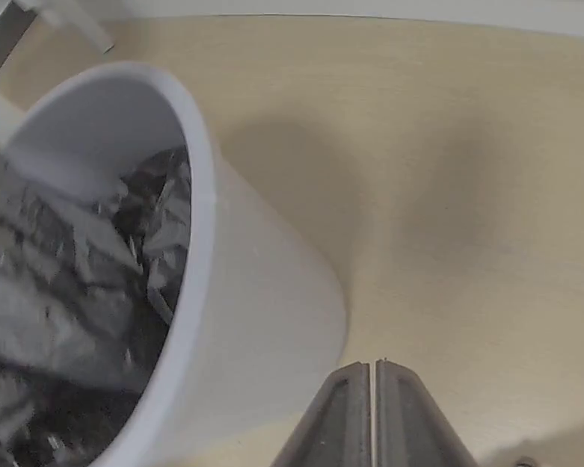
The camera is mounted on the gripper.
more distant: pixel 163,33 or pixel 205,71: pixel 163,33
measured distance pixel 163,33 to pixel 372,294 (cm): 57.9
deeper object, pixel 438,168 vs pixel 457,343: pixel 438,168
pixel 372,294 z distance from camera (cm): 34.3
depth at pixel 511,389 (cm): 27.0
